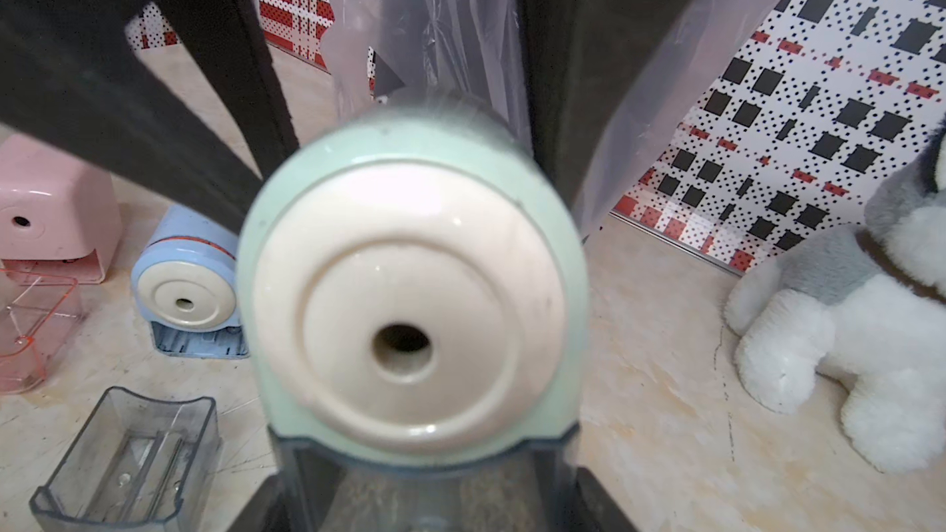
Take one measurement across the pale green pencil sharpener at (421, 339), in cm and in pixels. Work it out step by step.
Actual size ≈ 5.0 cm
Edges: (249, 339), (584, 339)
Size in pixels = 584 - 249 = 335 px
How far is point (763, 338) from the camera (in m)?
0.362
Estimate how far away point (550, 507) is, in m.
0.078
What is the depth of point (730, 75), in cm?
47.6
